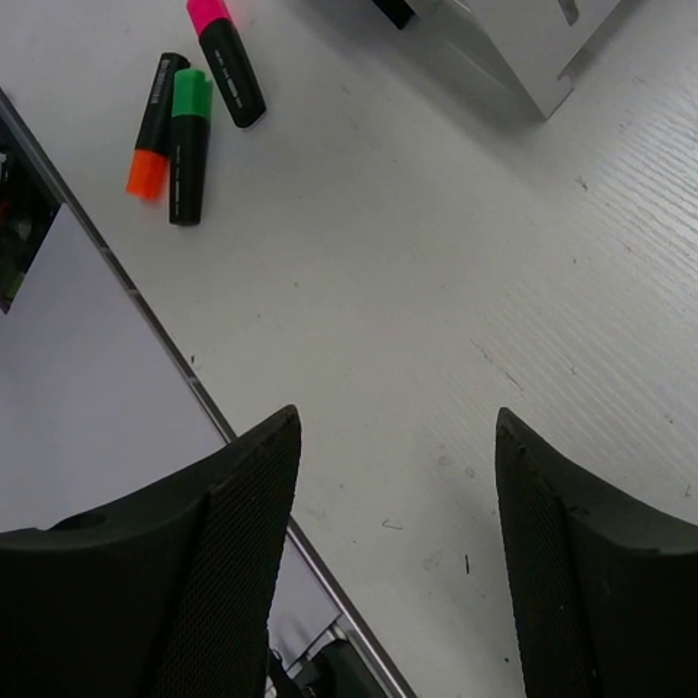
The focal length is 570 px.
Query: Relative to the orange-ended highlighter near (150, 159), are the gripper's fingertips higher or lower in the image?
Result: lower
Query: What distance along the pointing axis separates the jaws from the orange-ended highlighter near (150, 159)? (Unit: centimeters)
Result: 28.3
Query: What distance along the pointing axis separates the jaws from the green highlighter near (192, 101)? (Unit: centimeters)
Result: 29.8
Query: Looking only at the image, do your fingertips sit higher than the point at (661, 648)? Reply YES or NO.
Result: YES
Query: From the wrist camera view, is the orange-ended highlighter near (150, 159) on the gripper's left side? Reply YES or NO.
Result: YES
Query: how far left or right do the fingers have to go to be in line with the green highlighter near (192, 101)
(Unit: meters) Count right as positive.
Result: -0.152
